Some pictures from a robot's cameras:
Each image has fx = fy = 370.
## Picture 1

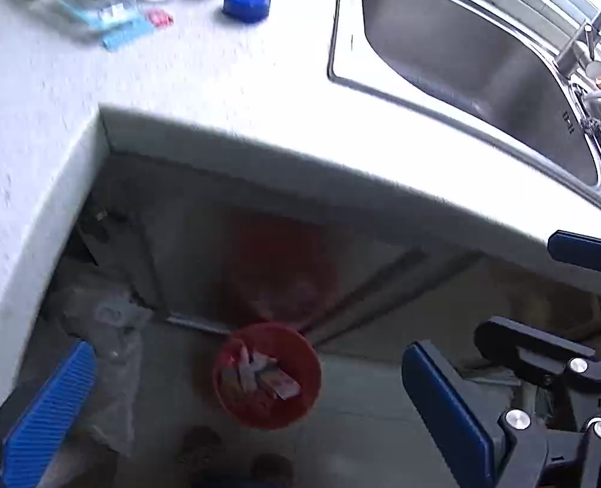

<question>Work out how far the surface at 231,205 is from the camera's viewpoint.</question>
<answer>The depth is 31.8 centimeters.</answer>
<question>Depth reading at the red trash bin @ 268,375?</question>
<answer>That's 83.3 centimeters.</answer>
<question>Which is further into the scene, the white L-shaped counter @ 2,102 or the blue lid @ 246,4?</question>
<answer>The blue lid is the more distant one.</answer>
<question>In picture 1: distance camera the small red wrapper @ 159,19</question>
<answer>Around 28.8 centimeters.</answer>
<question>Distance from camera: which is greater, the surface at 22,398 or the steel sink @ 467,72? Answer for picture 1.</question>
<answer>The more distant is the steel sink @ 467,72.</answer>
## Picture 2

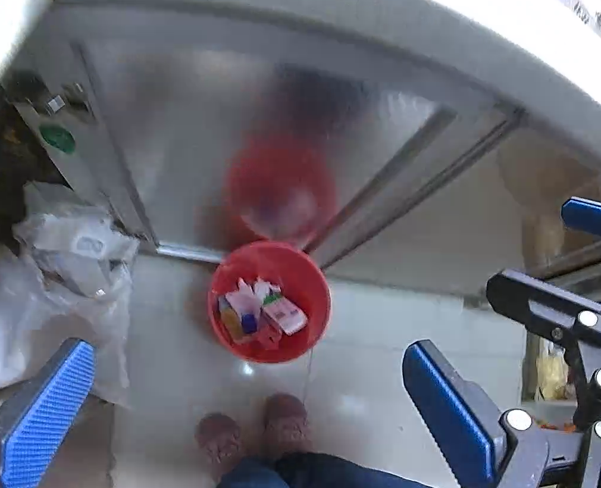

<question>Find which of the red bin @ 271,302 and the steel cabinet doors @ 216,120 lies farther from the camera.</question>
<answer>The red bin is further away.</answer>
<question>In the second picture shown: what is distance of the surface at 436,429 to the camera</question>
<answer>The depth is 9.7 centimeters.</answer>
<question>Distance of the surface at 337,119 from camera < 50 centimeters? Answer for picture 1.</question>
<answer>Yes</answer>
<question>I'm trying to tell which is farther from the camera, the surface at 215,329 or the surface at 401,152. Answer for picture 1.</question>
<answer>The surface at 215,329 is further away.</answer>
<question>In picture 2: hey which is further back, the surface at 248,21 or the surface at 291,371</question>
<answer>I'd go with the surface at 291,371.</answer>
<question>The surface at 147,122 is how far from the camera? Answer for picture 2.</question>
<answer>I'd estimate 31.0 centimeters.</answer>
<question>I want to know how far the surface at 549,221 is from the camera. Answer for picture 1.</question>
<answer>Maybe 29.1 centimeters.</answer>
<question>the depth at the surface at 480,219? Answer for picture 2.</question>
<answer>Looks like 47.4 centimeters.</answer>
